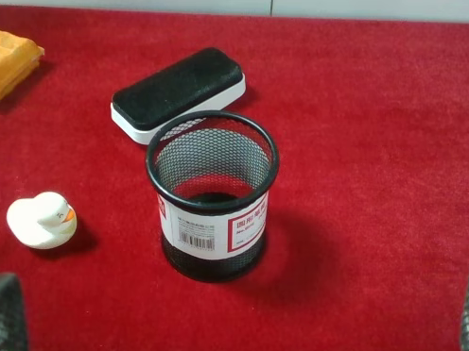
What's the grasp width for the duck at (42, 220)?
The span of the duck at (42, 220) from edge to edge is 4.9 cm.

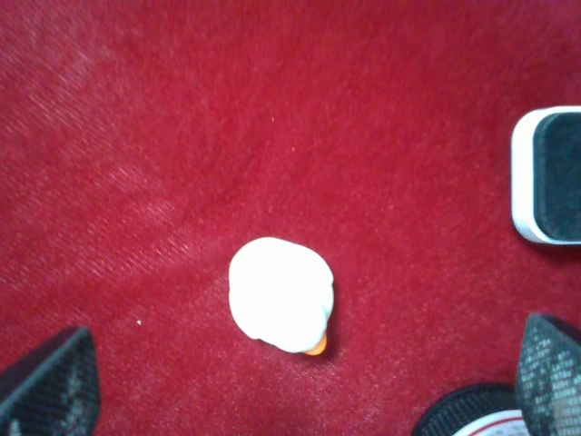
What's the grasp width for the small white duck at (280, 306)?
The span of the small white duck at (280, 306) from edge to edge is 4.6 cm.

